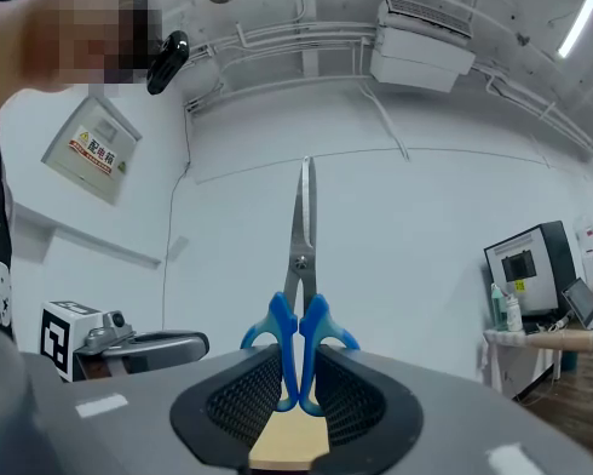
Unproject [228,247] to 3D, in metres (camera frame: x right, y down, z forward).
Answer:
(-0.440, 0.061, 1.136)

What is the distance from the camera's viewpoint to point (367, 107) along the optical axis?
150.3cm

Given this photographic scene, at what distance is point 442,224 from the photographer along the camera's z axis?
40.35 inches

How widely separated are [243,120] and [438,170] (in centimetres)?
174.0

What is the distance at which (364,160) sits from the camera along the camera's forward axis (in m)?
1.26

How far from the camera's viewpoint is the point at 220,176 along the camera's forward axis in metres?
1.37

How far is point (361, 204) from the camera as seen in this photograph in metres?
1.14

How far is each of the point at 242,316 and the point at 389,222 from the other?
105.3cm

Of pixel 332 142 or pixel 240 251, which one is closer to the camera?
pixel 240 251

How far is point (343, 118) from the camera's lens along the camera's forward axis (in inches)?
57.50

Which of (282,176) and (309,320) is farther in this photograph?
(282,176)

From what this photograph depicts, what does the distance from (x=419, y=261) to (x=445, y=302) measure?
0.30m

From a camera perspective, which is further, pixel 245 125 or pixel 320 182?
pixel 245 125

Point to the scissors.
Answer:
(299, 327)

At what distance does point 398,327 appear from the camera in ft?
2.78

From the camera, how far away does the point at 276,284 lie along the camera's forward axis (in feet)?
3.33

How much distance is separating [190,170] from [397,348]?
6.556 ft

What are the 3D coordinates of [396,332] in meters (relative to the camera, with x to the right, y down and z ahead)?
(0.548, 0.508, 0.839)
